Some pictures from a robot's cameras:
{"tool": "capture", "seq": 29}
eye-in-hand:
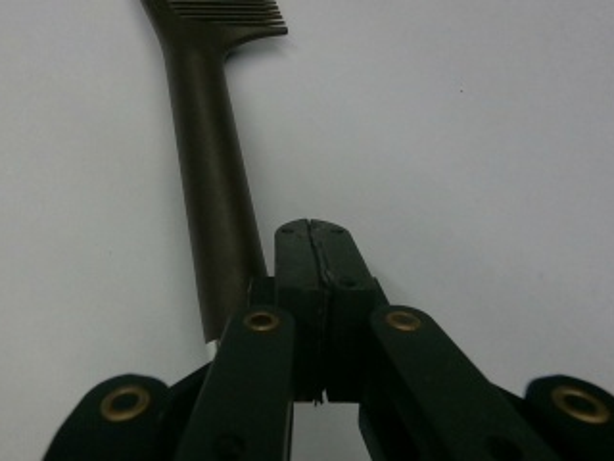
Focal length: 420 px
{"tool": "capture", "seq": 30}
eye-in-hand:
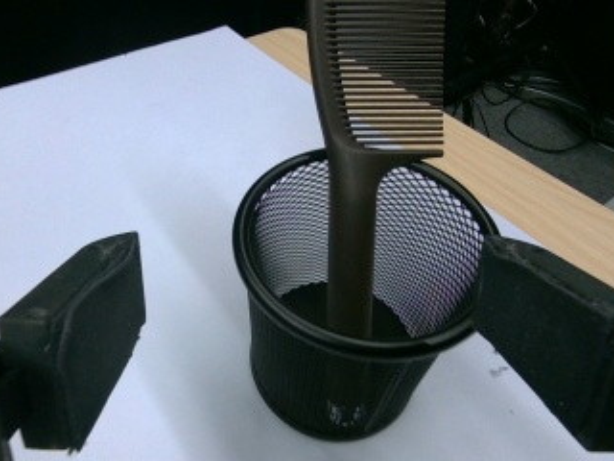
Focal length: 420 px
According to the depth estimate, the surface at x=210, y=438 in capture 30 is 18.6 cm from the camera.
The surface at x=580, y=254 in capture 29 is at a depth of 15.0 cm.
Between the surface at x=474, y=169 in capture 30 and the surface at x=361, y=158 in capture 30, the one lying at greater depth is the surface at x=474, y=169 in capture 30.
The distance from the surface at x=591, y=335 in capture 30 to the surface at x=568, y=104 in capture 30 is 175.2 cm.
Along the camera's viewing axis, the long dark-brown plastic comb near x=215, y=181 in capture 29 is 11.1 cm out.
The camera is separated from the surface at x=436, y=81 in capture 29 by 16.4 cm.
